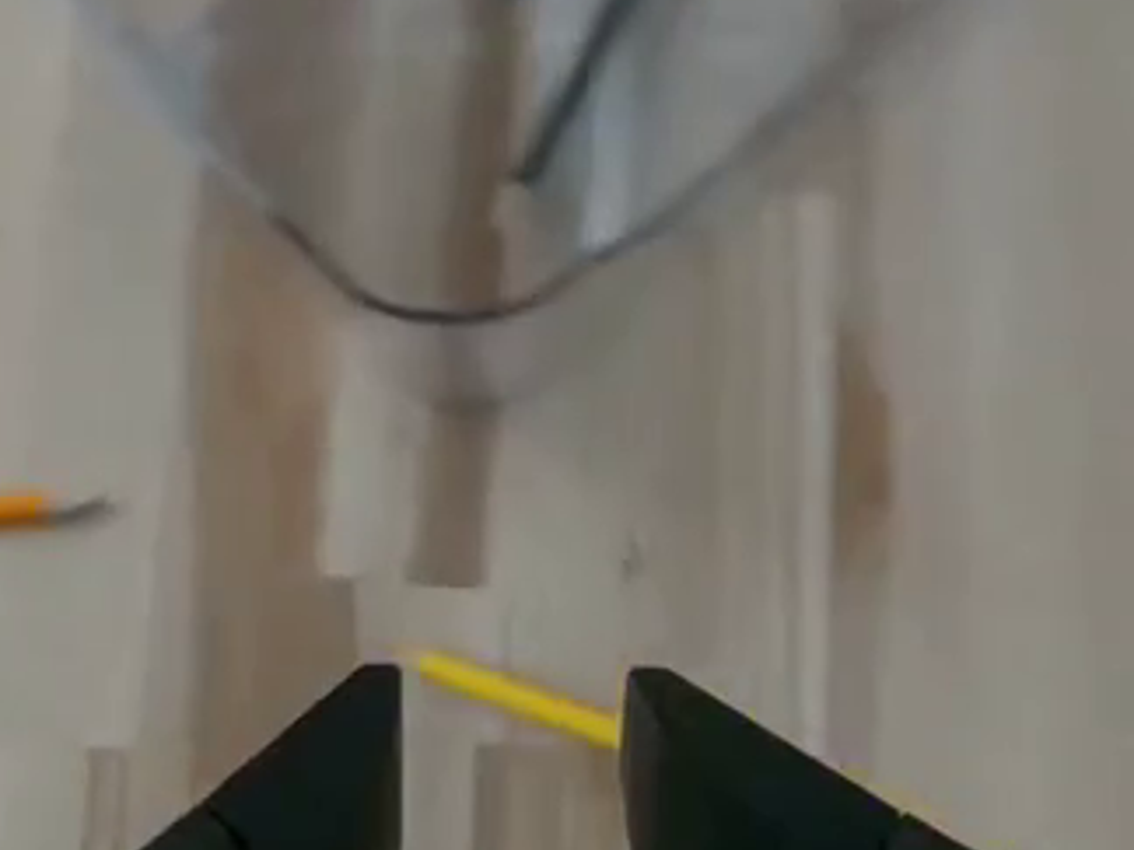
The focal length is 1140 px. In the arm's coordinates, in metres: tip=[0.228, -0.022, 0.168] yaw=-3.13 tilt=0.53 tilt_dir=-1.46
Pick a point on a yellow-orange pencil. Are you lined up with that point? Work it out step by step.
Yellow-orange pencil: at (579, 711)
Where the gripper would land: (515, 729)
Error right in the image ≈ 0.016 m
Error up in the image ≈ 0.004 m
Image right, in the arm's axes = (cos(yaw), sin(yaw)) = (cos(-3.13), sin(-3.13)) = (-1.000, -0.012)
Image up, in the arm's axes = (-sin(yaw), cos(yaw)) = (0.012, -1.000)
Move = error right × image right + error up × image up = 0.016 × (-1.000, -0.012) + 0.004 × (0.012, -1.000) = (-0.016, -0.004) m
Target = tip + move = (0.228, -0.022) + (-0.016, -0.004) = (0.212, -0.026) m
Distance to move = √((-0.016)² + (-0.004)²) = 0.016 m
Lined up (within 0.02 m)? 0.016 < 0.02, so yes
